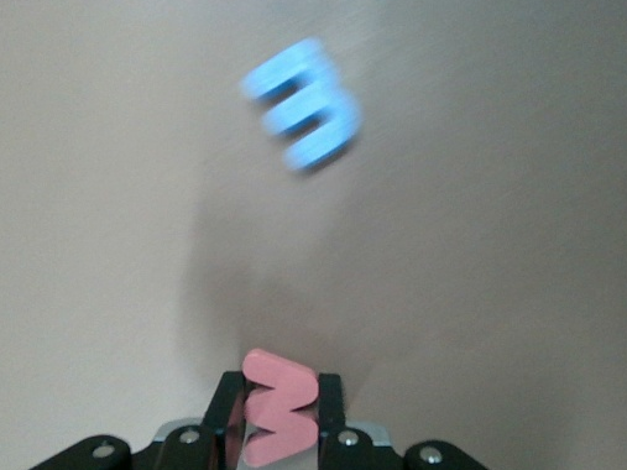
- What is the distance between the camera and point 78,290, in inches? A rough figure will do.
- Approx. 7 in.
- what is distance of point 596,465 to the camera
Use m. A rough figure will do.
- Approx. 0.16 m.
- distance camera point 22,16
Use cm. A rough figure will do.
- Approx. 17 cm.
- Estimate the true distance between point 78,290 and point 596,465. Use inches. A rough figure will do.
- Approx. 7 in.
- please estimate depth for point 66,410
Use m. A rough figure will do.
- Approx. 0.17 m.
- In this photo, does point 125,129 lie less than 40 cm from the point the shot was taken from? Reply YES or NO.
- YES.
